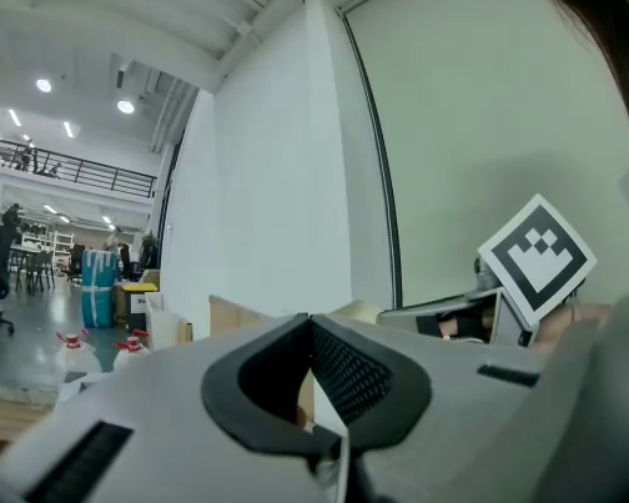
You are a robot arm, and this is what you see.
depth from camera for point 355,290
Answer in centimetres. About 35 cm.
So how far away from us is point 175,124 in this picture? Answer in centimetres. About 388 cm.
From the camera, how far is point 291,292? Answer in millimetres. About 466 mm.
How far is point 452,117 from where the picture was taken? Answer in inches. About 15 in.
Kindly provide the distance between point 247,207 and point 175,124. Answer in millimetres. About 6043 mm.
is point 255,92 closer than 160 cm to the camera Yes.
